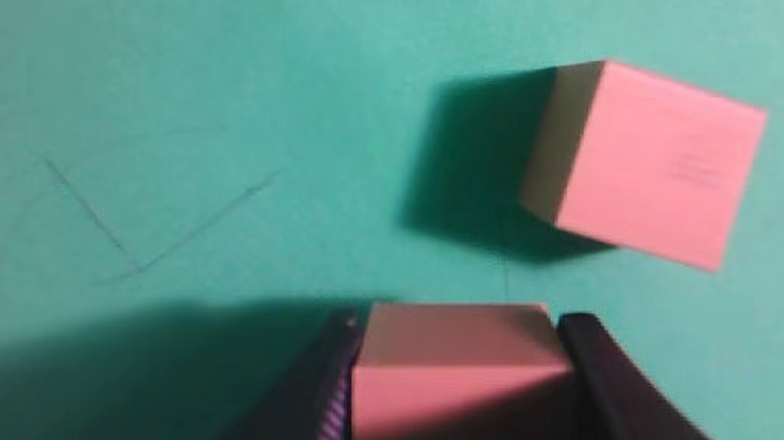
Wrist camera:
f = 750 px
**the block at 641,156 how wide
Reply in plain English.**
3.9 centimetres wide.

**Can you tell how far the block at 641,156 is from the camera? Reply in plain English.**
About 12.7 centimetres from the camera.

